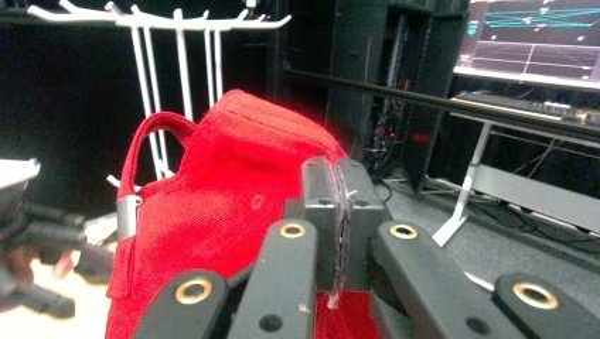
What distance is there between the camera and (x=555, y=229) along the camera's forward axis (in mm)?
1760

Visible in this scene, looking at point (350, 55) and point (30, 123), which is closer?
point (30, 123)

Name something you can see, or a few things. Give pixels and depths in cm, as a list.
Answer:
- lit monitor [534,36]: 129.8 cm

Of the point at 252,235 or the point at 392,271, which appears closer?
the point at 392,271

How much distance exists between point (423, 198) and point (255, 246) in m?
2.073

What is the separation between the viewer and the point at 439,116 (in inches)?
63.58

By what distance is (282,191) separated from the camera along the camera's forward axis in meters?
0.138

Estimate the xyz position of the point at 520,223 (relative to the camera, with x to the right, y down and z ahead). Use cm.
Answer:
(130.8, 31.8, 180.0)

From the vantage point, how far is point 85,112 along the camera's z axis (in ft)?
3.099

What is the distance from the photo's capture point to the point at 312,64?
1691mm

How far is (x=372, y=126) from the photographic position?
200.1 centimetres

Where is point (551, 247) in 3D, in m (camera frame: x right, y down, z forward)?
(1.357, 0.418, 1.636)

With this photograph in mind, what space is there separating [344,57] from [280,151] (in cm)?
164.4

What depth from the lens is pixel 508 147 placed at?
70.03 inches

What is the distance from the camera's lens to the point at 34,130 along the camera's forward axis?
843 mm

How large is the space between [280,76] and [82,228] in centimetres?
144.6

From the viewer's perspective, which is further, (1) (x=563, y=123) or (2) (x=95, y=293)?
(1) (x=563, y=123)

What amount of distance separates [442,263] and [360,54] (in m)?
1.658
